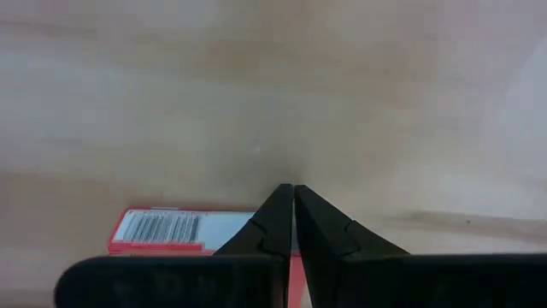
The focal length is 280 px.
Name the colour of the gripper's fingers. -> The gripper's fingers are black.
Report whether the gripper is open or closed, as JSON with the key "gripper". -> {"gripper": "closed"}
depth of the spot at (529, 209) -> In camera coordinates, the spot at (529, 209) has a depth of 0.12 metres.
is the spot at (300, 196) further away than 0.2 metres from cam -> no
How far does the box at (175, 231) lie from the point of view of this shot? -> In this image, the depth of the box at (175, 231) is roughly 0.10 metres.
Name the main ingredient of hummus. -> Chickpeas
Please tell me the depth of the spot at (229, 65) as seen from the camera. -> The depth at the spot at (229, 65) is 0.08 metres.
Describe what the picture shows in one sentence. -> A black gripper is seen above a pale wooden surface, with a red and white item bearing a barcode partly hidden behind it.
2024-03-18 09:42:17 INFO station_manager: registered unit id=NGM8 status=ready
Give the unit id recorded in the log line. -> The unit id in the log line is NGM8.
